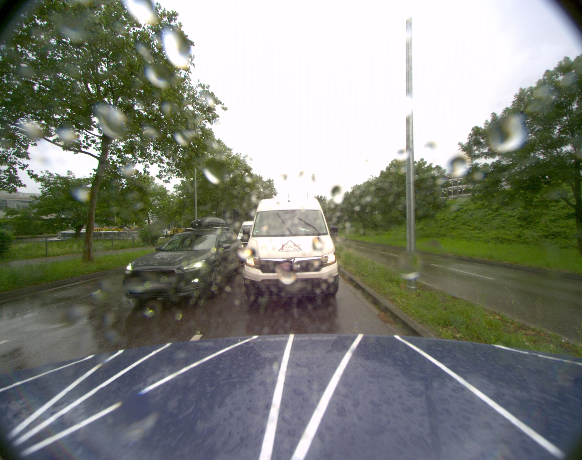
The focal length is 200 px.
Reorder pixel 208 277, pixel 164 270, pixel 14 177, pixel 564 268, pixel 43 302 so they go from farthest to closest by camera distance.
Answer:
pixel 14 177 → pixel 564 268 → pixel 43 302 → pixel 208 277 → pixel 164 270

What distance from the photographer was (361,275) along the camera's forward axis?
6.03 metres

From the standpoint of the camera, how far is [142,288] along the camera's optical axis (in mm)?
4105

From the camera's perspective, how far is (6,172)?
27.5 feet

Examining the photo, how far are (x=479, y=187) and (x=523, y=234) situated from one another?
680 centimetres

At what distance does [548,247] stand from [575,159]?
6.84m

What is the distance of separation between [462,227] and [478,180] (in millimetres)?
14066

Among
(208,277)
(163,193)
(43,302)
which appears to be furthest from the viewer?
(163,193)

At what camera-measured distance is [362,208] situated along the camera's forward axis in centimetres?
3720

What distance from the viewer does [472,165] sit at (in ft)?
39.9

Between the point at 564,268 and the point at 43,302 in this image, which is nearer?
the point at 43,302

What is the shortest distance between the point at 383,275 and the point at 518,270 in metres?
7.10

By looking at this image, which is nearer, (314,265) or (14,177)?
(314,265)

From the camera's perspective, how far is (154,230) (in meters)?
25.6

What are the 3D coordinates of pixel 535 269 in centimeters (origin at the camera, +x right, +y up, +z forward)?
(999, -154, 840)

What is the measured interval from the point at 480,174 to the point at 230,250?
1264 centimetres

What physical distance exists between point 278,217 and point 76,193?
29181 millimetres

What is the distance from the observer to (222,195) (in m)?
22.8

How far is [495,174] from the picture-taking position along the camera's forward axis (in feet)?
33.3

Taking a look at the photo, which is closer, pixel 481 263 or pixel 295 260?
pixel 295 260

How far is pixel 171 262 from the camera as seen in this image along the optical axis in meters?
4.59

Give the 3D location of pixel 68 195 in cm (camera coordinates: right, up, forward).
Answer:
(-2406, 393, 2200)

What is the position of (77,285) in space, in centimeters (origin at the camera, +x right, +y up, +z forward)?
(-738, -181, 702)
